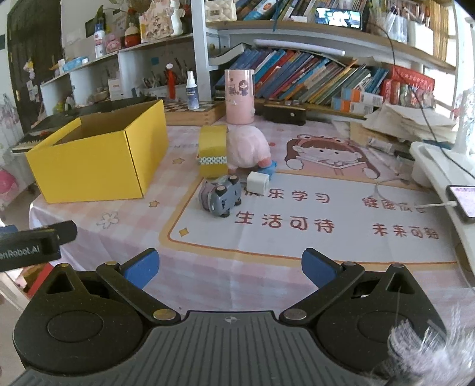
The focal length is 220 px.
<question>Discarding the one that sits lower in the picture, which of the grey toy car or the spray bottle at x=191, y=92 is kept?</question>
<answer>The spray bottle.</answer>
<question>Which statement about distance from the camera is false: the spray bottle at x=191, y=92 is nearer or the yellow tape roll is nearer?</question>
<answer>The spray bottle is nearer.</answer>
